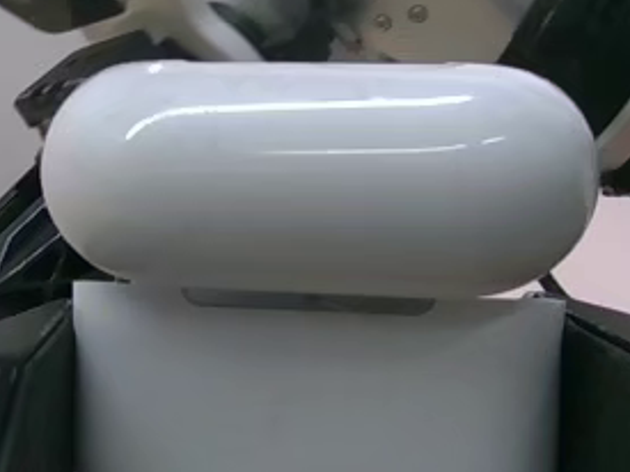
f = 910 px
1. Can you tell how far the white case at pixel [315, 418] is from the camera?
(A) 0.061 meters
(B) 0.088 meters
(B) 0.088 meters
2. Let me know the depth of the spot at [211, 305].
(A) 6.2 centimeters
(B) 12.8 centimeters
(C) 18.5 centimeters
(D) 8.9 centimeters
(D) 8.9 centimeters
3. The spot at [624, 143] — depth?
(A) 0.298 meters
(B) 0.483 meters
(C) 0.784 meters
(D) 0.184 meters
(A) 0.298 meters
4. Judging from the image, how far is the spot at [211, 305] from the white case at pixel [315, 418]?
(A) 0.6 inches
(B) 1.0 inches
(A) 0.6 inches
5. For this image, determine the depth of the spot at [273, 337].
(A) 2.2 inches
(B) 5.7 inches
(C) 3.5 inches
(C) 3.5 inches
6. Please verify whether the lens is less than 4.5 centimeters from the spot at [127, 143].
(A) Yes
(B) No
(B) No
